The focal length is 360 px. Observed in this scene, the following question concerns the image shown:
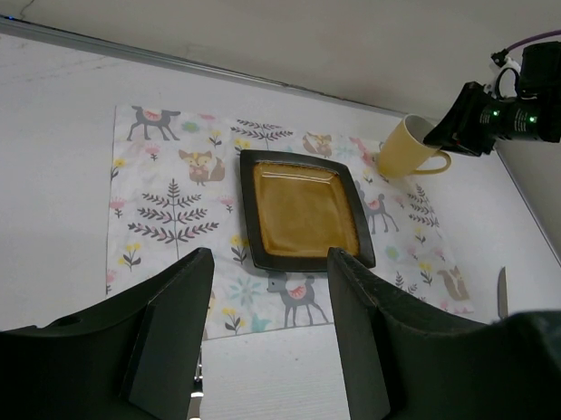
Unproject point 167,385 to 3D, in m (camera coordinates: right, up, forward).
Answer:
(-0.030, -0.046, 0.092)

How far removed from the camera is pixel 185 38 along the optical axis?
60.4 cm

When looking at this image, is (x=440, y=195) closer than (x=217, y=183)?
No

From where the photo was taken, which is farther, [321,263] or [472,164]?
[472,164]

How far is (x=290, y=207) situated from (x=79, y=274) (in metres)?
0.289

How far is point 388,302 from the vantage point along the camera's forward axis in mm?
85

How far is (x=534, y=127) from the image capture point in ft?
1.462

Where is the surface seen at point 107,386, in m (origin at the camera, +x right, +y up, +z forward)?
(-0.031, -0.031, 0.062)

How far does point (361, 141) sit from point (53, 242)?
53.2 centimetres

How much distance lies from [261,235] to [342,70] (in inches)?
16.57

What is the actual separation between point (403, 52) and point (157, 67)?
1.528ft

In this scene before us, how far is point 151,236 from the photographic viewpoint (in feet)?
1.430

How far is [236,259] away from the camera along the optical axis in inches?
18.18

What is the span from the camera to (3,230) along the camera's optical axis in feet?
1.245

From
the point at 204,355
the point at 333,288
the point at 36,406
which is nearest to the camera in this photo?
the point at 36,406

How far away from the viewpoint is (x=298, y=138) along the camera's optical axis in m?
0.627

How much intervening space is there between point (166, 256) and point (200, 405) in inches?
6.73

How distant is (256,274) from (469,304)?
0.367 meters

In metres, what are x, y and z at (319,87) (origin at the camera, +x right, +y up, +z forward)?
(0.081, 0.256, 0.741)

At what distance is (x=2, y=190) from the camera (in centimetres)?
40.0

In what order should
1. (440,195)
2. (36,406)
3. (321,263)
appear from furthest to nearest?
(440,195)
(321,263)
(36,406)

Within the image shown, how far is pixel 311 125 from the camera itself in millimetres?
663

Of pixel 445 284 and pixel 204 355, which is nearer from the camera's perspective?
pixel 204 355
